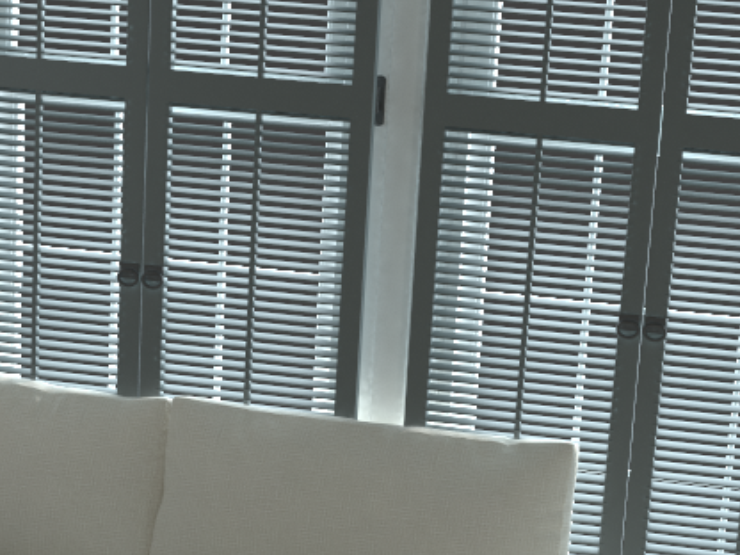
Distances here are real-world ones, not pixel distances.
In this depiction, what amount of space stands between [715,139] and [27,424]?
1392 millimetres

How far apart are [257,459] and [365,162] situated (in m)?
0.58

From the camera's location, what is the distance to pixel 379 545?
2848mm

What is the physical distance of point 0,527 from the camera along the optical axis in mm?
3048

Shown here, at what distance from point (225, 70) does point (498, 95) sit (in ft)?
1.73

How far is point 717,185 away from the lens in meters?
2.77

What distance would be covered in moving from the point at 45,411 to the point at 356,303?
2.07 ft

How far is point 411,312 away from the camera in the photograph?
2.94m

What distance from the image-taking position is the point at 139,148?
9.98ft

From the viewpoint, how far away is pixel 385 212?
299cm

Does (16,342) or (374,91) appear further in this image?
(16,342)

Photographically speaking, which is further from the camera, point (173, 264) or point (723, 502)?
point (173, 264)

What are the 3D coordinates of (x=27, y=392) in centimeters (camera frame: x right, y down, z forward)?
(-65, 22, 311)

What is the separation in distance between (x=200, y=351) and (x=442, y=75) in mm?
705

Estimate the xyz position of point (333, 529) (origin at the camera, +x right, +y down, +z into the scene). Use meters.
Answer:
(-0.07, 0.46, 2.87)

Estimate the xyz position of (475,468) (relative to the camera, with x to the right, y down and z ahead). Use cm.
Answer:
(19, 35, 286)

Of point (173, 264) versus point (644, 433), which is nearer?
point (644, 433)

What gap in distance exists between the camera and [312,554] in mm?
2882

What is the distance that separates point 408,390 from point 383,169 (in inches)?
16.3

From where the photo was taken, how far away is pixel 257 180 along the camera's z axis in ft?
9.82

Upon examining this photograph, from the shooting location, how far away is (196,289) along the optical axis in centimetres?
305
